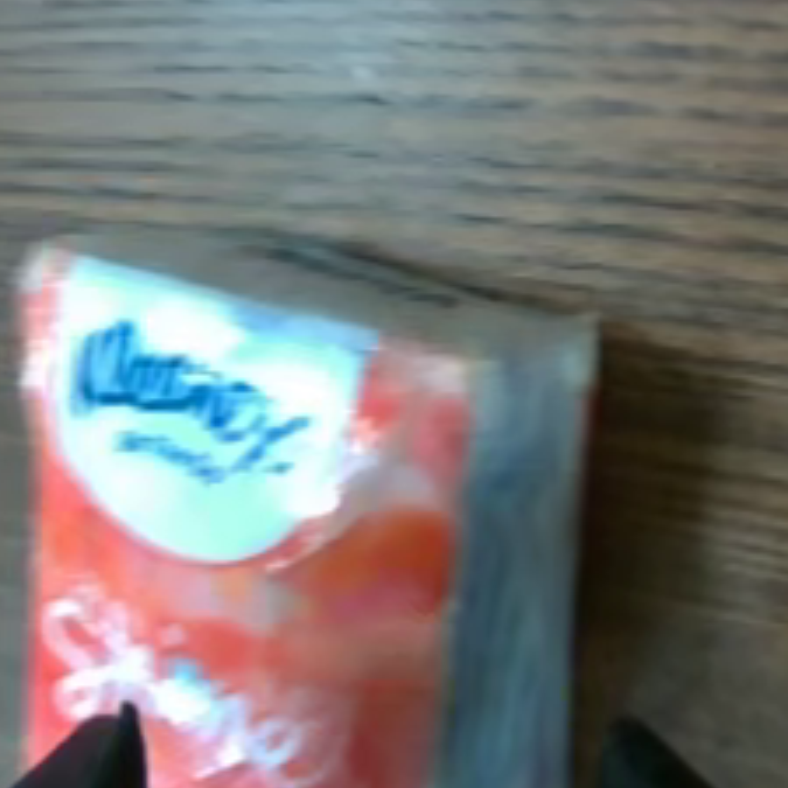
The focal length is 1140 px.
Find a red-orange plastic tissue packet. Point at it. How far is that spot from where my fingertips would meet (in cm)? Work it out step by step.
Where the fingertips would meet: at (364, 772), depth: about 9.5 cm
Red-orange plastic tissue packet: at (313, 415), depth: about 9.5 cm
Ahead = object depth - fingertip depth = 9.5 - 9.5 = 0.0 cm
Right of the fingertips: about -0.4 cm
Down from the fingertips: about -3.0 cm
Total distance = sqrt(ahead^2 + right^2 + down^2) = sqrt(0.0^2 + (-0.4)^2 + (-3.0)^2) = 3.0 cm
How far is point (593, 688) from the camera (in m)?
0.119
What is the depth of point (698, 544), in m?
0.110
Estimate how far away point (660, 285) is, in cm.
10.7
